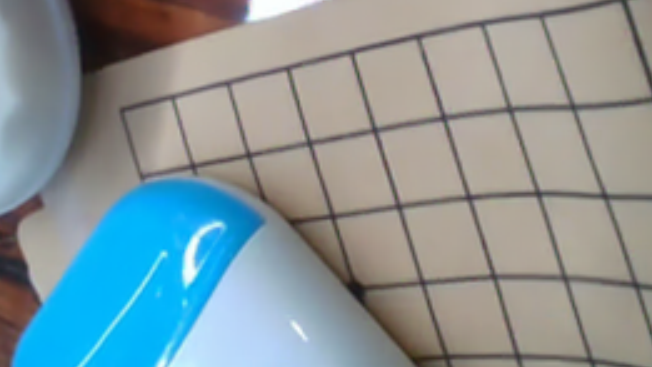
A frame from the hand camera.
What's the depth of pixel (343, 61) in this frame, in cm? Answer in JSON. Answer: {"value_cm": 30.0}
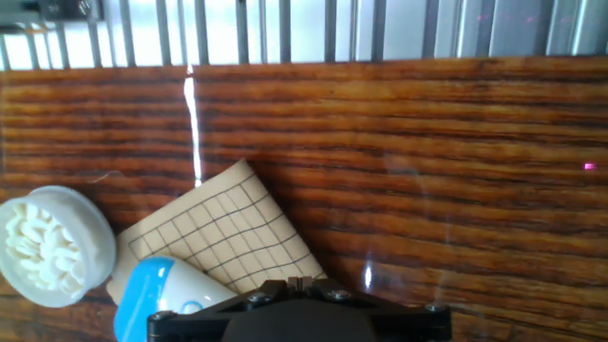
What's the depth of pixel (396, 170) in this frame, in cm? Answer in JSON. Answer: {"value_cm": 36.7}
